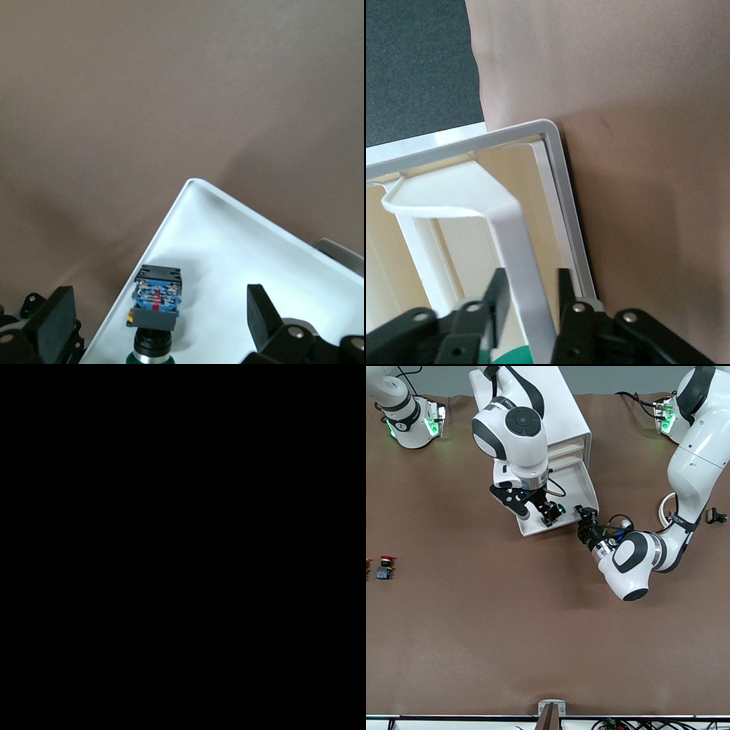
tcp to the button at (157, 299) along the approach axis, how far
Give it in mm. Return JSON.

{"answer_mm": 70}

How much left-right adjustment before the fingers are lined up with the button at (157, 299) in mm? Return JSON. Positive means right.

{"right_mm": -7}

